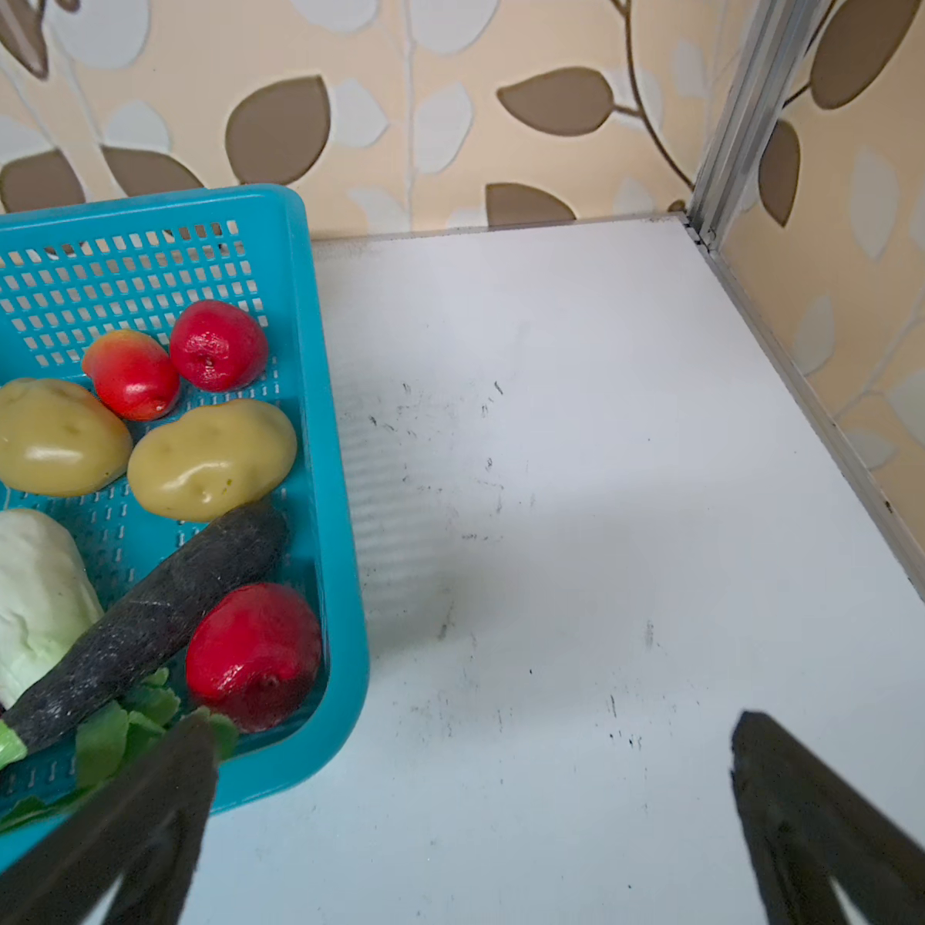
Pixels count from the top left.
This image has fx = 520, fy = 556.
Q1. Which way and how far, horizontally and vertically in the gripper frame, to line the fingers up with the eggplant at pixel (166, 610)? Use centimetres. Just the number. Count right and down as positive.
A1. [-14.2, 8.4]

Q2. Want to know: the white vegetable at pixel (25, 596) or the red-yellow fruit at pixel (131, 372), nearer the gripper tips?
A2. white vegetable

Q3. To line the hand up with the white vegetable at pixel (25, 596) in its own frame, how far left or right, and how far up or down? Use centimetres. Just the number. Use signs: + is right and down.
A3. [-21.6, 8.5]

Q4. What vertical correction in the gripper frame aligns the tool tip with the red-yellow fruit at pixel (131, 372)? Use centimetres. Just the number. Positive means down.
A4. 2.5

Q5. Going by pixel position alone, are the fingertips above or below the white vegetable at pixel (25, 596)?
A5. below

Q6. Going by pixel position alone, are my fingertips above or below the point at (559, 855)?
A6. above

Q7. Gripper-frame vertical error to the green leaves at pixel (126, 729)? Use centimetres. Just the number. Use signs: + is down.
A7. 10.8

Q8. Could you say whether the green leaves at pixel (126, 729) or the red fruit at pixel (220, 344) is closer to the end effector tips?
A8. green leaves

